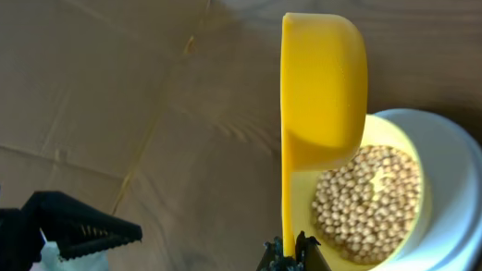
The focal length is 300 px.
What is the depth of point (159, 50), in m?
0.84
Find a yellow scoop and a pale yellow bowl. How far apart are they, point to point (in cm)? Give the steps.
Yellow scoop: pixel (324, 51), depth: about 10.4 cm
Pale yellow bowl: pixel (383, 133), depth: about 21.9 cm
Difference across the image: about 6.2 cm
Depth difference = 21.9 - 10.4 = 11.5 cm
Straight-line distance = sqrt(difference across the image^2 + depth difference^2) = sqrt(6.2^2 + 11.5^2) = 13.1 cm
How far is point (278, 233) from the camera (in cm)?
36.7
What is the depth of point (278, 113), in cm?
46.0
